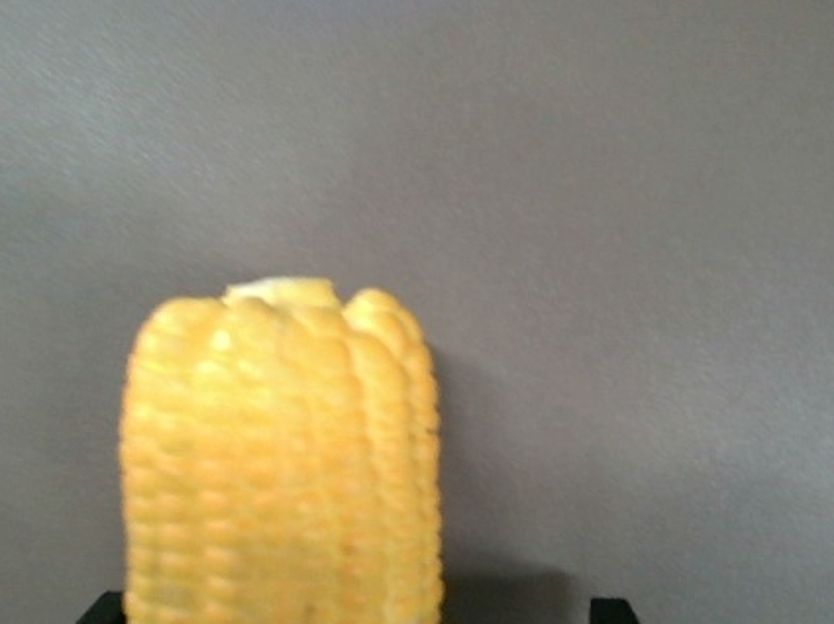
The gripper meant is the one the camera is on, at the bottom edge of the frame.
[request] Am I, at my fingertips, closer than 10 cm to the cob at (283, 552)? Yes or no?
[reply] Yes.
